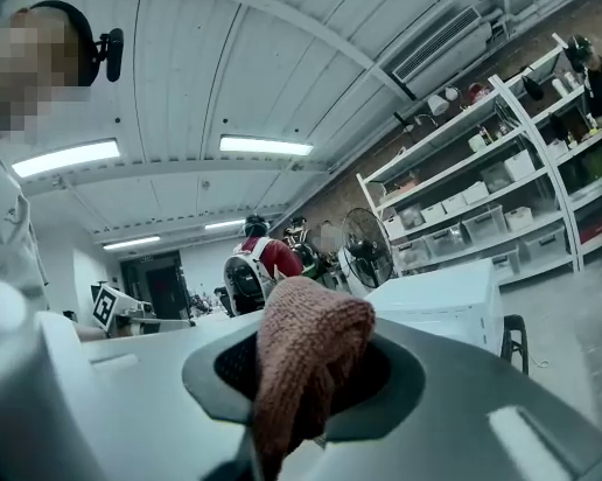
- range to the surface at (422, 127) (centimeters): 158.6
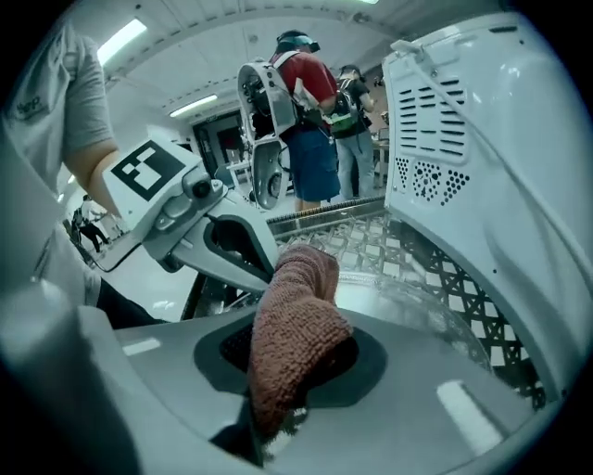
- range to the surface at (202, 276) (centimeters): 17.8
